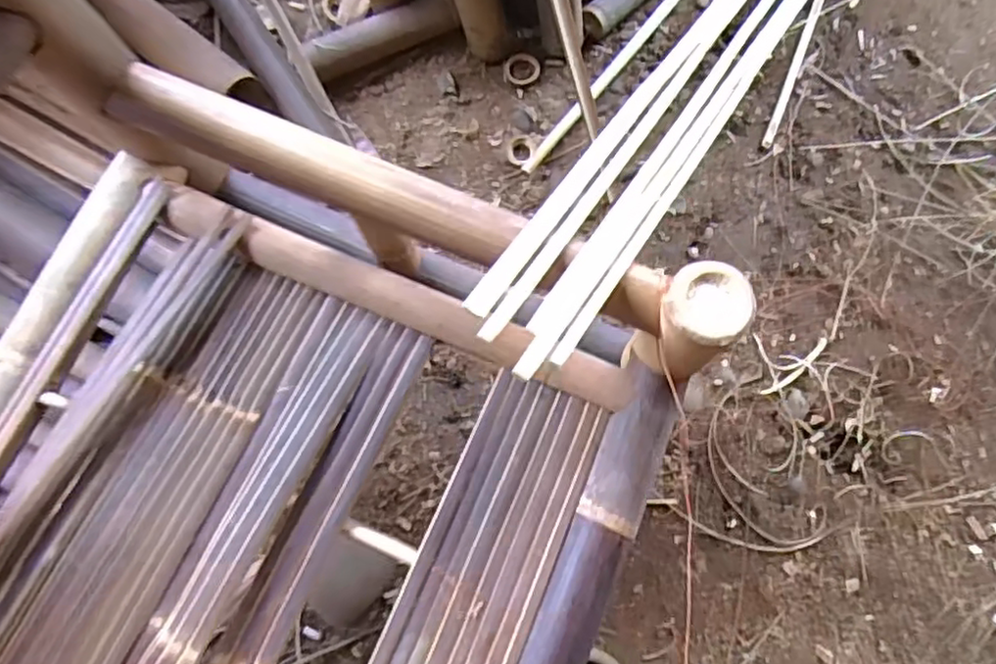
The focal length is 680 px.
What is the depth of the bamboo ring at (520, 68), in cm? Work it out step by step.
Endpoints: (503, 69), (541, 69)
Real size ≈ 6.7 cm
Size in pixels = 541 − 503 = 38 px
Depth = focal length × real size / size in pixels = 680 × 6.7 / 38 = 119.9 cm
